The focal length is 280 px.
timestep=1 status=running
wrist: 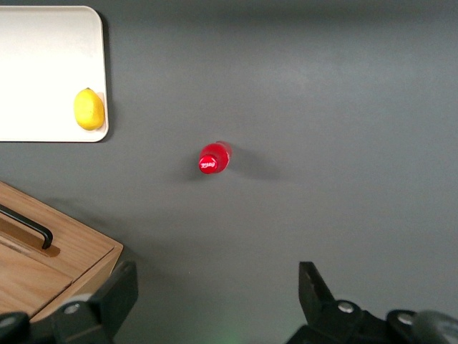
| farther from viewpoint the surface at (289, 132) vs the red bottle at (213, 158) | The surface at (289, 132). |
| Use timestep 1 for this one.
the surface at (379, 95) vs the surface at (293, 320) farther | The surface at (293, 320). |
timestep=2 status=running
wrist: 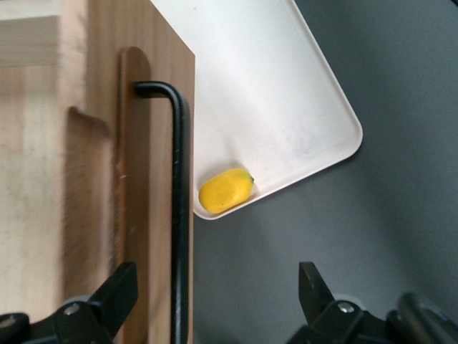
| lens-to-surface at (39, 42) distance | 18.0 cm. |
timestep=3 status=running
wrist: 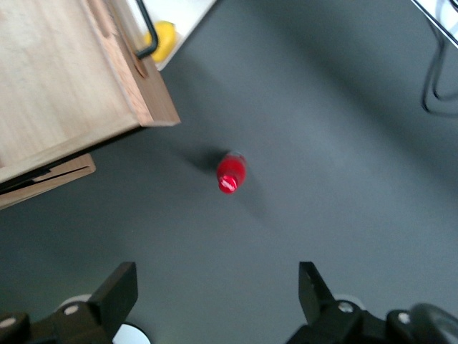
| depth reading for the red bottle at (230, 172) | 43.9 cm. |
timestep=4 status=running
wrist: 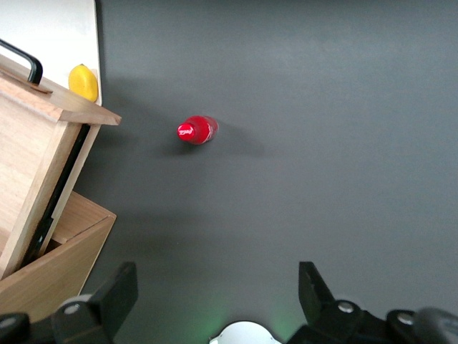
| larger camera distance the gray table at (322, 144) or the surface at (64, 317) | The gray table at (322, 144). |
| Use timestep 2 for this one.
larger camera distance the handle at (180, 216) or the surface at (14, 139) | The surface at (14, 139). |
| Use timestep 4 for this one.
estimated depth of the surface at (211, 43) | 58.7 cm. |
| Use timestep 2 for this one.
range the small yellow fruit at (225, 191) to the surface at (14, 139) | 23.3 cm. |
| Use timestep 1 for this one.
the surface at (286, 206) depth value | 61.2 cm. |
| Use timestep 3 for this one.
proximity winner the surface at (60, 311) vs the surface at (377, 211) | The surface at (60, 311). |
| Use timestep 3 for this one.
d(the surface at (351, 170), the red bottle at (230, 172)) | 30.5 cm. |
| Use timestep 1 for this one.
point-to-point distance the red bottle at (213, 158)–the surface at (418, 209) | 49.0 cm. |
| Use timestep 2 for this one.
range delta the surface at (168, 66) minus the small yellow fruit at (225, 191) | -15.2 cm. |
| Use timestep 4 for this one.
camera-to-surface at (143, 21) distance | 58.7 cm. |
